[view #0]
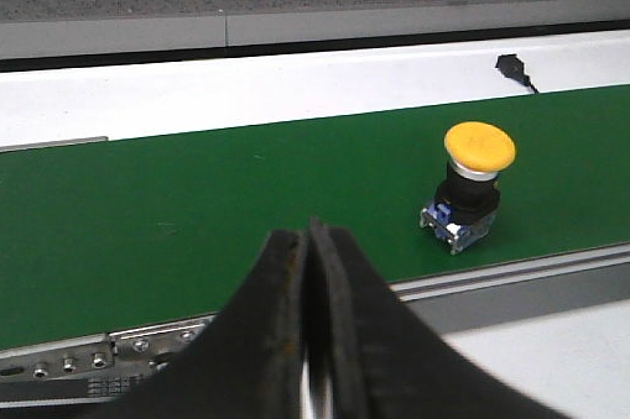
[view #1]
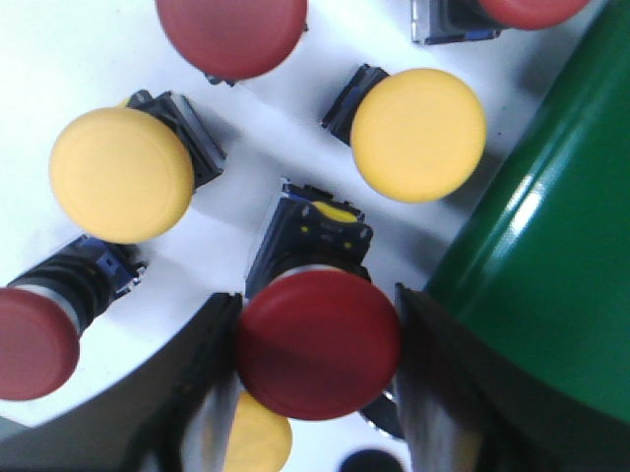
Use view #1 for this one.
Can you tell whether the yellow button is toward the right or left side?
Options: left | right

right

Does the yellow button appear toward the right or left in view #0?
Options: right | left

right

